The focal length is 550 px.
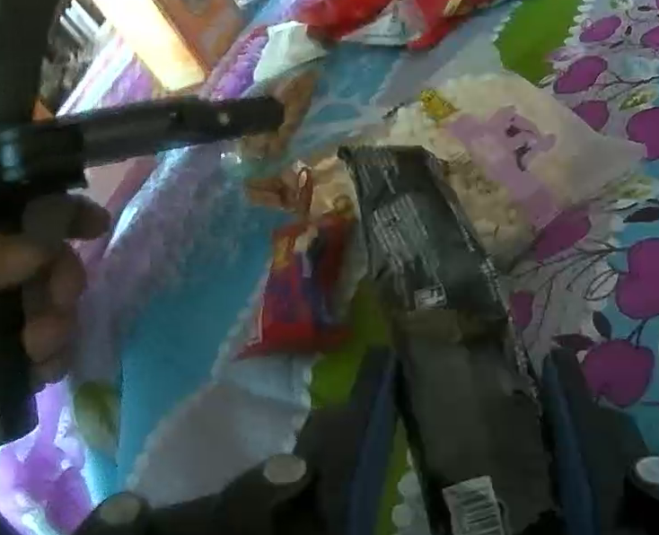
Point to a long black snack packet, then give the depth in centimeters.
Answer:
(445, 311), 12.0 centimeters

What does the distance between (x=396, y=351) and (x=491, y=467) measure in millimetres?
33

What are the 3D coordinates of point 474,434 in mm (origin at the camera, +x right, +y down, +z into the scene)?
(27, 32, 101)

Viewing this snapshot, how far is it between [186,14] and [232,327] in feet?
1.035

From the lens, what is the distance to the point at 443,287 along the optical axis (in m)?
0.124

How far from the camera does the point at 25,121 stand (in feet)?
0.630

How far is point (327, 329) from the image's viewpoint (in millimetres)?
184

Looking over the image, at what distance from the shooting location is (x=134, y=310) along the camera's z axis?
0.968 ft

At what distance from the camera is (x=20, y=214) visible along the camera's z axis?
7.63 inches

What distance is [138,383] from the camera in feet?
0.829

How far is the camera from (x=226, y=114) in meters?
0.242

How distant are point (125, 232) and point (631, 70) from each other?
0.322 meters

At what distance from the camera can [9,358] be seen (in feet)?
0.699

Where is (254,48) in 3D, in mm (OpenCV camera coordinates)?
(-66, -171, 415)

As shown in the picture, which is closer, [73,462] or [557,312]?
[557,312]

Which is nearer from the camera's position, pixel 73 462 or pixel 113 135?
pixel 113 135

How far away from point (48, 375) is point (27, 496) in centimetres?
11.6
